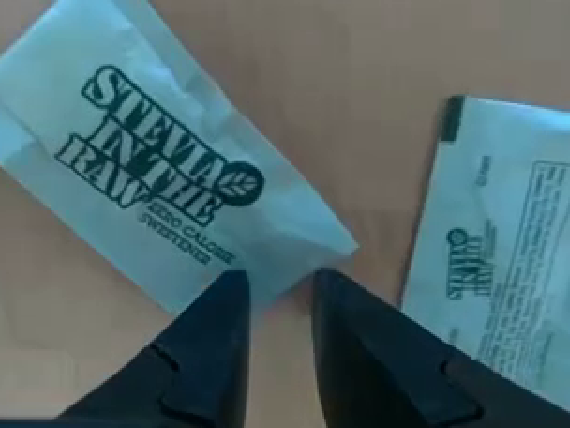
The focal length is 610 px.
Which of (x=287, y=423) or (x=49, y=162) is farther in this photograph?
(x=287, y=423)

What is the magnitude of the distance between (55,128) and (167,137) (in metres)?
0.018

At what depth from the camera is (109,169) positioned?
9.7cm

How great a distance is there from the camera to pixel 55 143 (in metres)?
0.095

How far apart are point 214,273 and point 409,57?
48 millimetres

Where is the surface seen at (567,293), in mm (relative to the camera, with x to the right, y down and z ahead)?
(49, 14, 115)

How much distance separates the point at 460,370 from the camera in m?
0.071

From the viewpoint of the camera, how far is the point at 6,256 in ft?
0.328

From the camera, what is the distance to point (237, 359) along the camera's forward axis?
8.2 centimetres

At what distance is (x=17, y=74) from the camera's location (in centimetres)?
9.1

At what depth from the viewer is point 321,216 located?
0.343 feet

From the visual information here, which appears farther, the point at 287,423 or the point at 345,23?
the point at 287,423

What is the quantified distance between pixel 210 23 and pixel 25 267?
0.052 meters

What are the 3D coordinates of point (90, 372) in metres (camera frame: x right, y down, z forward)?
(-0.036, 0.029, 0.109)

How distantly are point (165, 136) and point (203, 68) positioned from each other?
12 millimetres

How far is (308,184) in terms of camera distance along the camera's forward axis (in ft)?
0.337

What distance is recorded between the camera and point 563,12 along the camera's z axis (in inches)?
3.91

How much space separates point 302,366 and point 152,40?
0.064m

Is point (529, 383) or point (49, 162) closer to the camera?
point (49, 162)

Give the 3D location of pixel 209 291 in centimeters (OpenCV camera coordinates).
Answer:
(-1.2, 1.2, 9.5)
